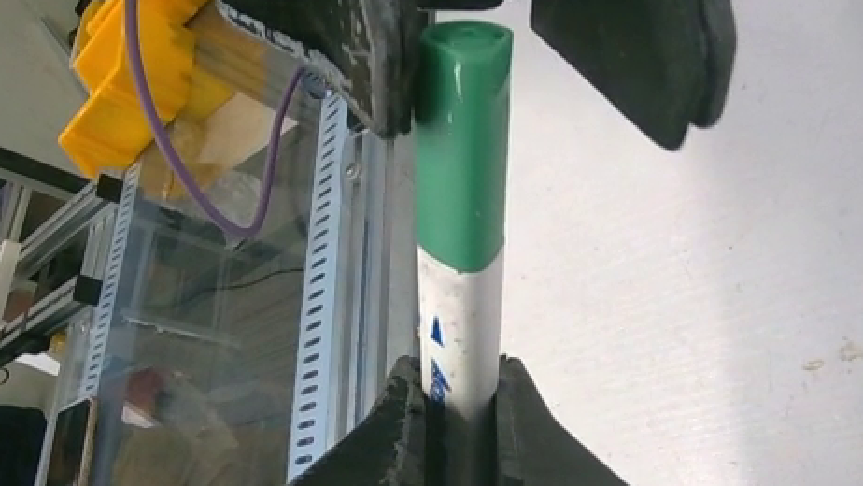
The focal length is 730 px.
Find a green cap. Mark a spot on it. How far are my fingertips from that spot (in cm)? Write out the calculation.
Where the fingertips would meet: pixel (464, 373), depth: about 14.9 cm
Green cap: pixel (462, 85), depth: about 8.5 cm
Ahead = object depth - fingertip depth = 8.5 - 14.9 = -6.4 cm
Right of the fingertips: about 0.0 cm
Down from the fingertips: about -4.1 cm
Straight-line distance = sqrt(ahead^2 + right^2 + down^2) = sqrt((-6.4)^2 + 0.0^2 + (-4.1)^2) = 7.6 cm
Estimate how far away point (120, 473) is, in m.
0.625
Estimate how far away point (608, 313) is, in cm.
31.9
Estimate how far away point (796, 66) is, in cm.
29.0
